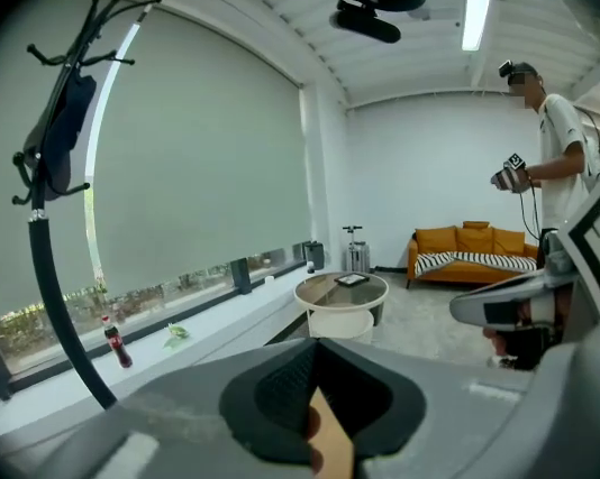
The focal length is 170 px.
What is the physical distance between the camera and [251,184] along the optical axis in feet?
4.018

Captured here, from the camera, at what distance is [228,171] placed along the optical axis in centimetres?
107.1

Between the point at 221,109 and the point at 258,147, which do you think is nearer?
the point at 221,109

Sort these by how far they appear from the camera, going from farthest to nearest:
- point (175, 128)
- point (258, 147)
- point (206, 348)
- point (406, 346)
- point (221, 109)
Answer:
1. point (258, 147)
2. point (221, 109)
3. point (406, 346)
4. point (175, 128)
5. point (206, 348)

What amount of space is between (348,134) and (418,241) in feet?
6.526

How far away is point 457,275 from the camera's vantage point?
52.17 inches

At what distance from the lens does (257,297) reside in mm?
1136

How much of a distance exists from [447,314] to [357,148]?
8.322ft

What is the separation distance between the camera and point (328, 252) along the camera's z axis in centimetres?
179.8

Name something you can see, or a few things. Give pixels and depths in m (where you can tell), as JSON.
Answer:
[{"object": "orange sofa", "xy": [478, 247]}, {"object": "round side table", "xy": [342, 292], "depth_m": 0.955}]

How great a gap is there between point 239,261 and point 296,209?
0.769 meters

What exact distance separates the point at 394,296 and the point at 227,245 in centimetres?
170.9

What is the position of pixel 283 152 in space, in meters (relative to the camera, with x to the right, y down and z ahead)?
(-0.162, -0.831, 1.521)

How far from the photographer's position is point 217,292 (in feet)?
3.670

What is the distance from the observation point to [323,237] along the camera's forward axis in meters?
1.825

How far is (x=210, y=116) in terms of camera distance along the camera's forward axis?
0.937 metres

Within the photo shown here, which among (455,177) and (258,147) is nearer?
(258,147)

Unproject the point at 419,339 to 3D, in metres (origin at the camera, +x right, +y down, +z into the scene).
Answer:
(0.849, 0.710, 0.913)
